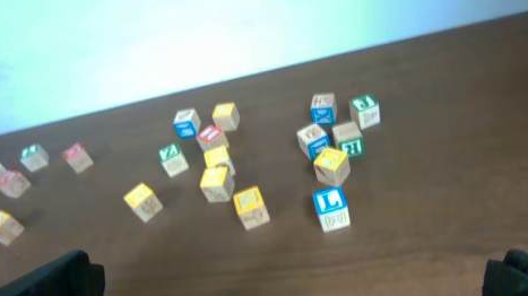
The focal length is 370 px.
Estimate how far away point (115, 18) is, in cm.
62.7
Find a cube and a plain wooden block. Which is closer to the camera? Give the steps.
Cube: at (362, 105), depth ≈ 49.7 cm
Plain wooden block: at (332, 167), depth ≈ 42.3 cm
Comparison: 42.3 < 49.7
Answer: plain wooden block
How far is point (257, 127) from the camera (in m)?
0.569
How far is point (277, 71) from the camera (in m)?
0.689
